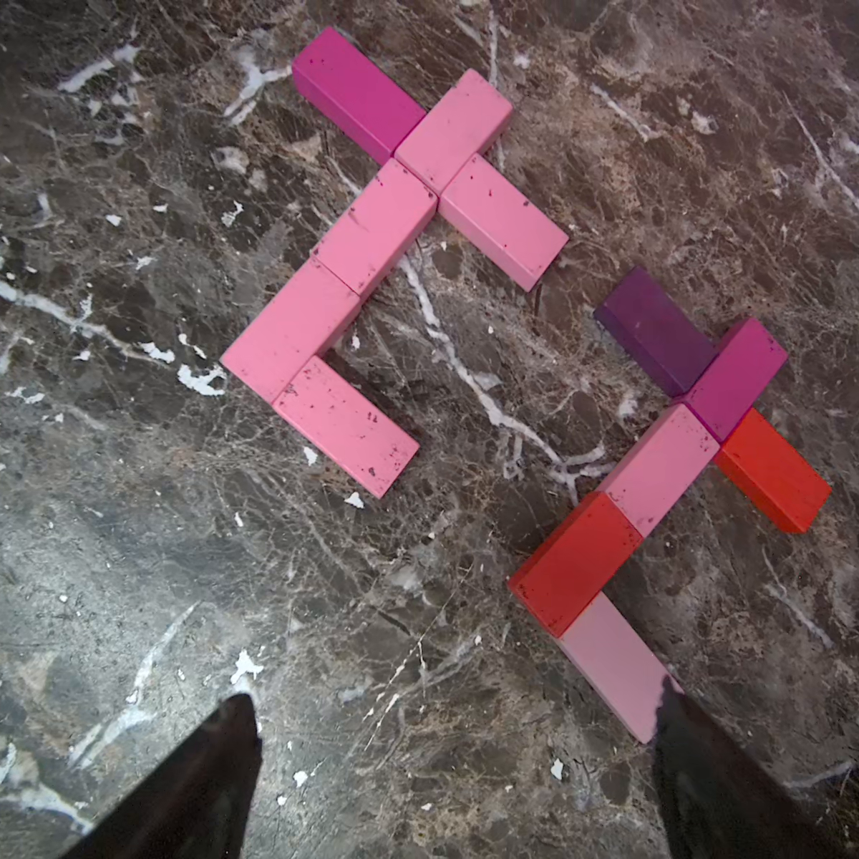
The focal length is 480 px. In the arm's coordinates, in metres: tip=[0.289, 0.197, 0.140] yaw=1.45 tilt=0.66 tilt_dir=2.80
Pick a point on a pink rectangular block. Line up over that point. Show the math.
Pink rectangular block: at (462, 127)
Where the gripper would land: (407, 611)
Gap right in the image ≈ 0.018 m
Gap up in the image ≈ 0.217 m
Image right, in the arm's axes = (cos(yaw), sin(yaw)) = (cos(1.45), sin(1.45)) = (0.121, 0.993)
Image up, in the arm's axes = (-sin(yaw), cos(yaw)) = (-0.993, 0.121)
Move = gap right × image right + gap up × image up = 0.018 × (0.121, 0.993) + 0.217 × (-0.993, 0.121) = (-0.213, 0.044) m
Target = tip + move = (0.289, 0.197) + (-0.213, 0.044) = (0.076, 0.241) m
Distance to move = √((-0.213)² + 0.044²) = 0.217 m
Already lined up (within 0.02 m)? 0.217 ≥ 0.02, so no
